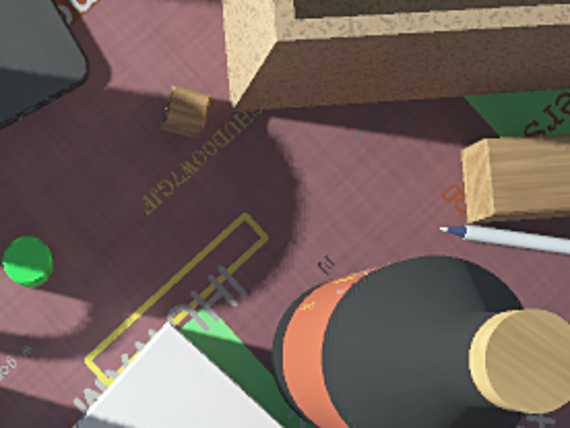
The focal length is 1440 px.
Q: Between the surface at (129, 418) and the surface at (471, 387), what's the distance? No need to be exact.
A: 0.26 m
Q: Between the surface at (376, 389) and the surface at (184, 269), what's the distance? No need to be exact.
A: 0.22 m
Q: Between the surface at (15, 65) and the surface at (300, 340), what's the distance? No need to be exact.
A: 0.20 m
